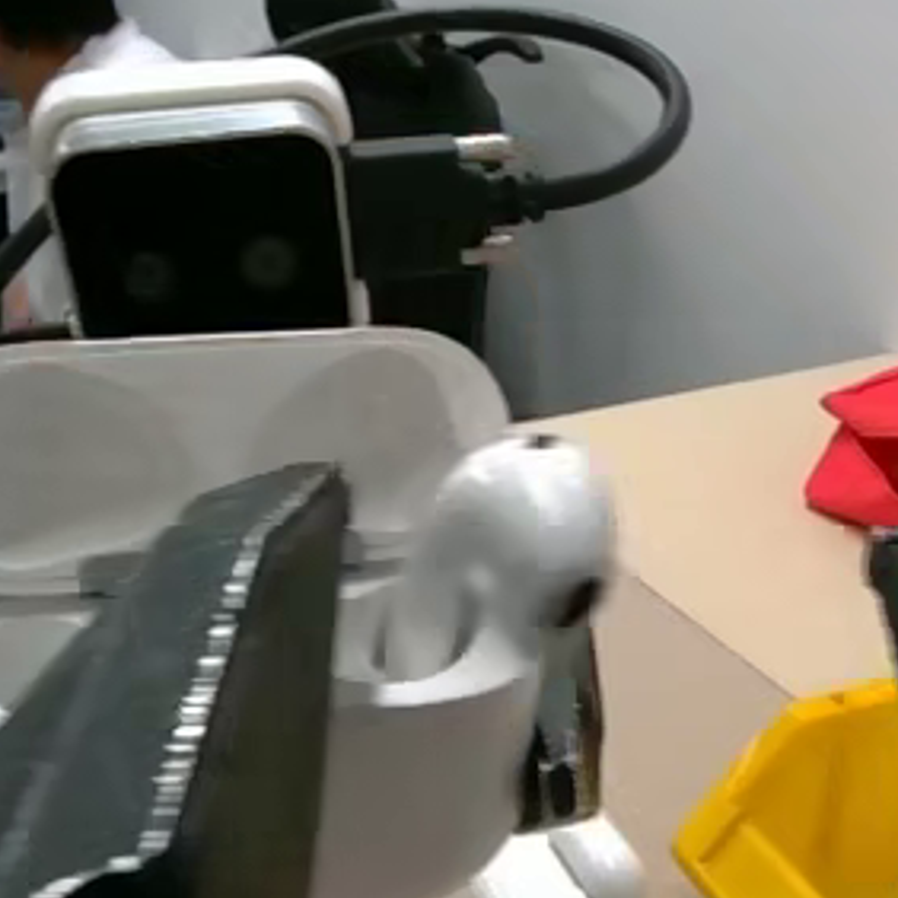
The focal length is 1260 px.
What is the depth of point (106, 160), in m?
0.178
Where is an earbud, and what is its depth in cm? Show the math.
Pixel: (514, 552)
Edges: (468, 459), (508, 629)
Apparent size = √((508 - 468)² + (629 - 459)²) = 175 px
Physical size ≈ 1.6 cm
Depth = focal length · physical size / apparent size = 1260 · 1.6 / 175 = 11.5 cm
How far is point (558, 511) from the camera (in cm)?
10.6
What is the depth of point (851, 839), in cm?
42.9
